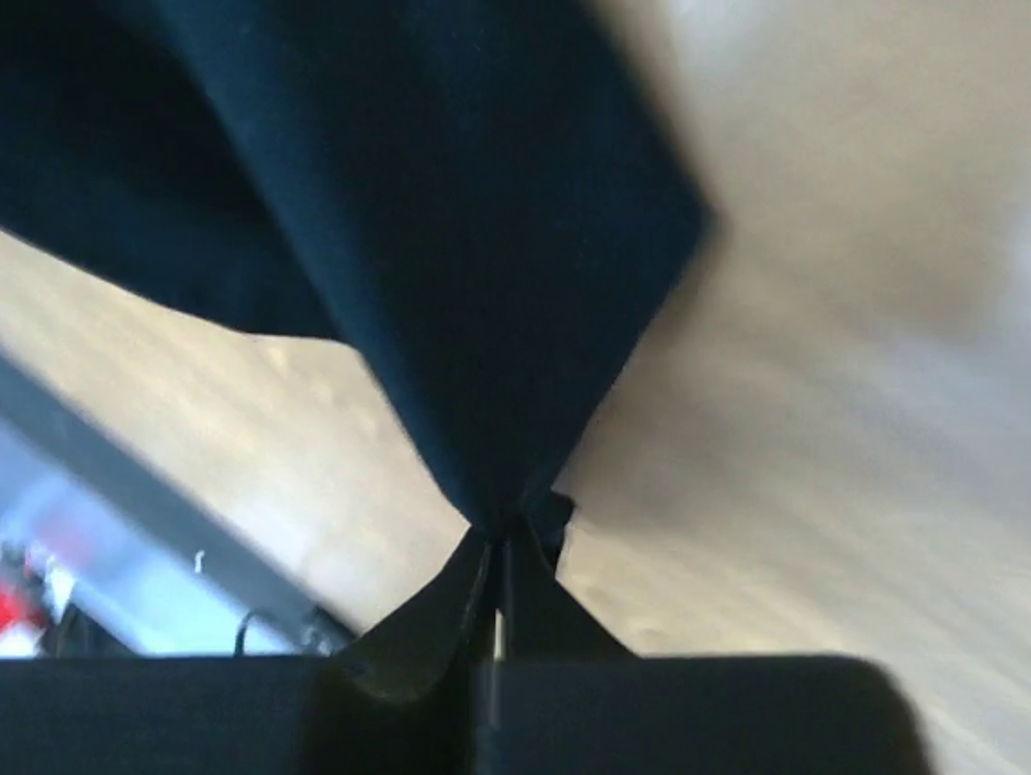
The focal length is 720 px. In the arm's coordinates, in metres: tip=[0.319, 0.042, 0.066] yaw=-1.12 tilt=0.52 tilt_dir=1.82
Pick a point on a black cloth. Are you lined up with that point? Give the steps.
Black cloth: at (442, 185)
Where the gripper would land: (559, 454)
Error right in the image ≈ -0.032 m
Error up in the image ≈ 0.054 m
Image right, in the arm's axes = (cos(yaw), sin(yaw)) = (cos(-1.12), sin(-1.12)) = (0.436, -0.900)
Image up, in the arm's axes = (-sin(yaw), cos(yaw)) = (0.900, 0.436)
Move = error right · image right + error up · image up = -0.032 · (0.436, -0.900) + 0.054 · (0.900, 0.436) = (0.035, 0.052) m
Goal = tip + move = (0.319, 0.042) + (0.035, 0.052) = (0.354, 0.094) m
Distance to move = √(0.035² + 0.052²) = 0.063 m
Lined up (within 0.02 m)? 0.063 ≥ 0.02, so no
